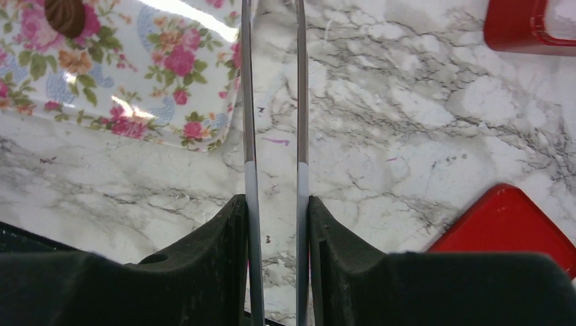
To reach the pink floral tray @ (x=136, y=81), the red box @ (x=515, y=27) would have to move horizontally in the image, toward the left.
Along the image's vertical axis, the pink floral tray @ (x=136, y=81) is displaced from the red box @ (x=515, y=27) in this direction: down.
